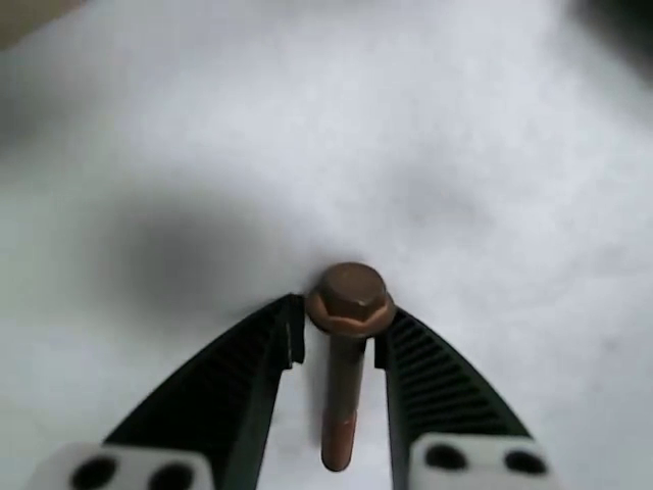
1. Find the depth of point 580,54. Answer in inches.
3.9in
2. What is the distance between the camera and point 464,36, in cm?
9.8cm
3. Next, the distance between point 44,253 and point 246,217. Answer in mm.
53mm
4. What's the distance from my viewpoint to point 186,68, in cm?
10.0cm
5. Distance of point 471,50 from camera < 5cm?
No
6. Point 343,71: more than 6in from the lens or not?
No
